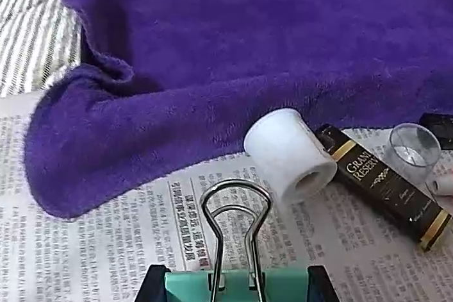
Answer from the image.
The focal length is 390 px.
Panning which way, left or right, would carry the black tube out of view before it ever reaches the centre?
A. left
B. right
A
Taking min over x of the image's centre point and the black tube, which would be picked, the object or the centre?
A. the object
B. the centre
B
